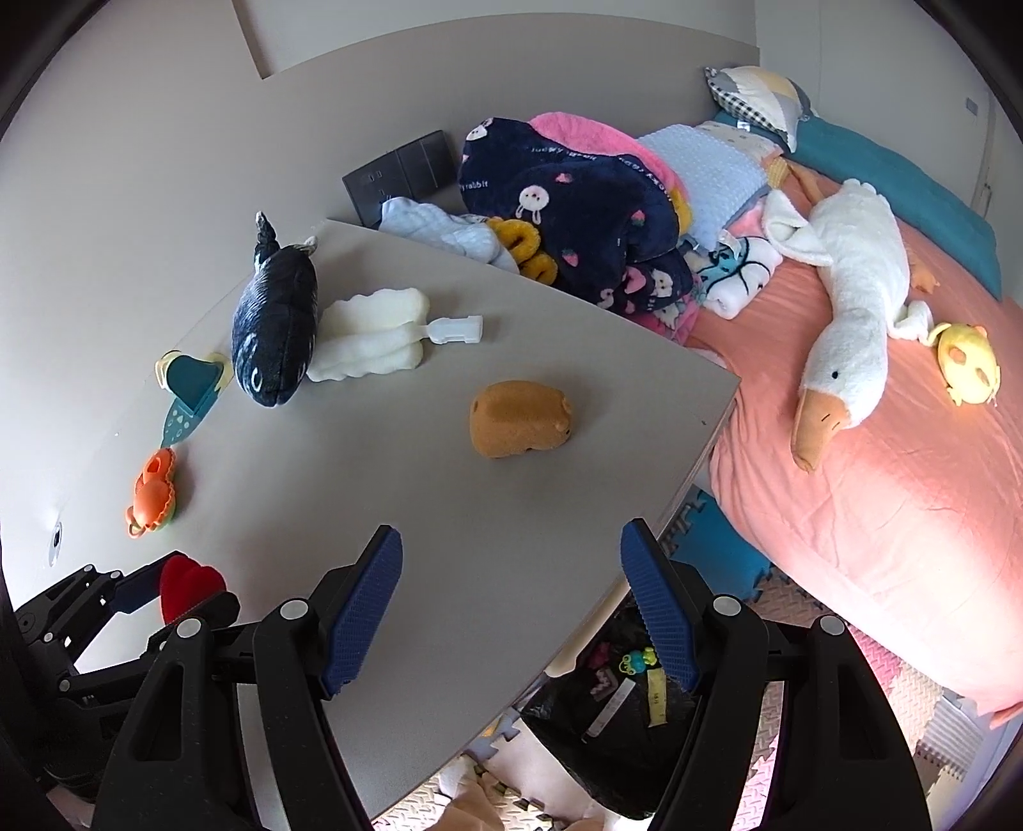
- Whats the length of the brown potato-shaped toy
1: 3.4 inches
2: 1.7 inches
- 2: 1.7 inches
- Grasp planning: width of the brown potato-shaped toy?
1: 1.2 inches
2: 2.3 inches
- 1: 1.2 inches
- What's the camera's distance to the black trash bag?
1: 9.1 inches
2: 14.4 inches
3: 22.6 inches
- 3: 22.6 inches
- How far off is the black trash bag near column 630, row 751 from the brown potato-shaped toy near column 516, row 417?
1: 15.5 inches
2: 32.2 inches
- 2: 32.2 inches
